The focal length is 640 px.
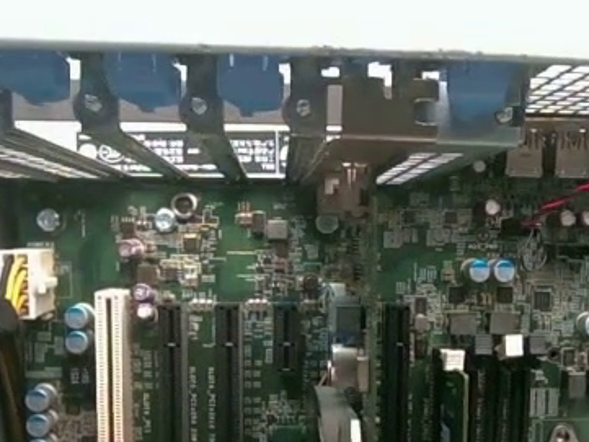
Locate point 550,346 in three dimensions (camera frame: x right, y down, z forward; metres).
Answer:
(0.099, 0.048, 0.238)

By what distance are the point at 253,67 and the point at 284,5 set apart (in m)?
0.029

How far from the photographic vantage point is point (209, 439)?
0.769 feet

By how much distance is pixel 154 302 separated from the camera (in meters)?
0.233

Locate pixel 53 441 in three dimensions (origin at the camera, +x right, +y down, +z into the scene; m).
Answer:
(-0.087, 0.080, 0.229)

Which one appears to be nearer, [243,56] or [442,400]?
[243,56]

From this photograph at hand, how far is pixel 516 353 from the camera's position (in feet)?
0.720

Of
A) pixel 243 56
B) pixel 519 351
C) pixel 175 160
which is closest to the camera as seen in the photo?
pixel 243 56

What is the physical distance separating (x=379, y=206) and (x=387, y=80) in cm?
11.5

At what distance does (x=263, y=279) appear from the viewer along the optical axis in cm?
23.8

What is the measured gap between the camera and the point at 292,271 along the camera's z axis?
23.8 cm

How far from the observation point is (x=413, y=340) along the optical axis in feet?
0.780

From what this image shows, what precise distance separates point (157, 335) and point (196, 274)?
1.03 inches

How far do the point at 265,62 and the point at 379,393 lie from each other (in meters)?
0.155

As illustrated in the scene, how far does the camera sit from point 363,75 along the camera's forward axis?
12.6cm

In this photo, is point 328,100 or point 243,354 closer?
point 328,100

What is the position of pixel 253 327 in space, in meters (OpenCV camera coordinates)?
(-0.015, 0.040, 0.237)

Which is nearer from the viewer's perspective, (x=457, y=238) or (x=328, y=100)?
(x=328, y=100)

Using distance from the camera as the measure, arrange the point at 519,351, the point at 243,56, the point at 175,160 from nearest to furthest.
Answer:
1. the point at 243,56
2. the point at 175,160
3. the point at 519,351

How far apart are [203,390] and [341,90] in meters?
0.146

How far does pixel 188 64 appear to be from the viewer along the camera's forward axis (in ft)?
0.412

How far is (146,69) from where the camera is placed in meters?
0.116

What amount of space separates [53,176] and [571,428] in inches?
8.33
